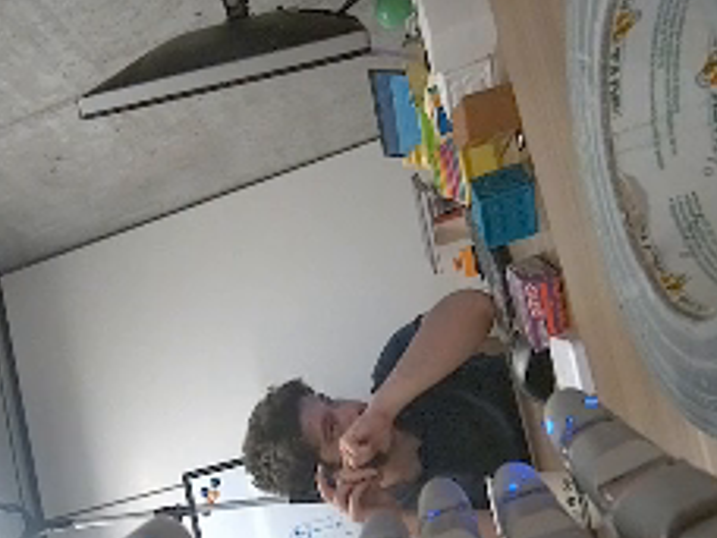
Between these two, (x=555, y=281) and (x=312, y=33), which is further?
(x=312, y=33)

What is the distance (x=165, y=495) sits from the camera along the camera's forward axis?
2.264 meters

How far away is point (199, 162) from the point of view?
226.9cm

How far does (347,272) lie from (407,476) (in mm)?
1201

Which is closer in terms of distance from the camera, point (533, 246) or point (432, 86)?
point (533, 246)

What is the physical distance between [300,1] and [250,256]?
0.874 m

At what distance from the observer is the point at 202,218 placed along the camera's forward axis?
98.94 inches

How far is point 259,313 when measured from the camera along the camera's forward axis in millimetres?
2416

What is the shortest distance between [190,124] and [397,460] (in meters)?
1.182

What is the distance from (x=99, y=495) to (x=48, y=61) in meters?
1.344

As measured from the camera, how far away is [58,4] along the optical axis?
1.479 meters

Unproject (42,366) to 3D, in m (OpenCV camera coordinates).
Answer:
(-1.163, 0.324, 2.411)

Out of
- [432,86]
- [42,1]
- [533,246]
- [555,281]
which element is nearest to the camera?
[555,281]

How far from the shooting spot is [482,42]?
80.9 cm

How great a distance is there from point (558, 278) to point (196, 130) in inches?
61.61

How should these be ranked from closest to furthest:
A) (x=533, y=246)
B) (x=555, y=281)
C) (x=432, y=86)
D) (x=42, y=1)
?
1. (x=555, y=281)
2. (x=533, y=246)
3. (x=432, y=86)
4. (x=42, y=1)

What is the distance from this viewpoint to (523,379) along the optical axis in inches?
35.54

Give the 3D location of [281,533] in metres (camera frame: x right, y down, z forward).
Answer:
(-0.231, 0.724, 1.974)

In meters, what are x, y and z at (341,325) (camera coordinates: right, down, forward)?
(-0.069, 0.188, 2.394)

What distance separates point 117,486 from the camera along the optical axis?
89.85 inches

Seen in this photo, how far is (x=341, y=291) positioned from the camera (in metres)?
2.424

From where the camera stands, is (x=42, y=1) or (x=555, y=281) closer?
(x=555, y=281)

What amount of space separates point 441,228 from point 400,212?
38.2 cm
